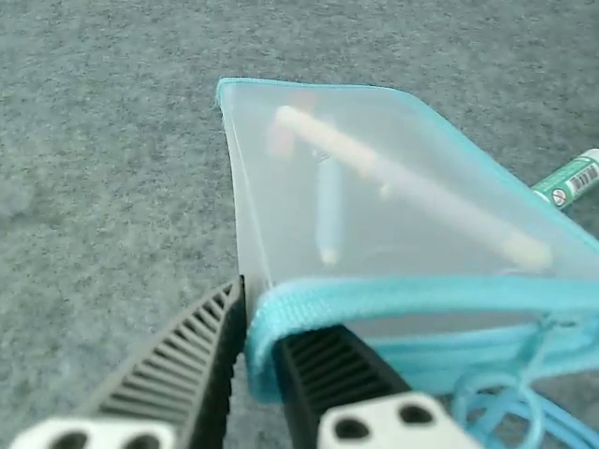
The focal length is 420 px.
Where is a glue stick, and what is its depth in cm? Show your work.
Location: (564, 186)
Edge pixels: (563, 166), (582, 194)
Apparent size = √((582 - 563)² + (194 - 166)²) = 34 px
True size ≈ 1.8 cm
Distance from the camera = focal length · true size / apparent size = 420 · 1.8 / 34 = 22.2 cm
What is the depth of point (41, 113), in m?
0.253
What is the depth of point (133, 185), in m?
0.228
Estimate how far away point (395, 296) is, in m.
0.113
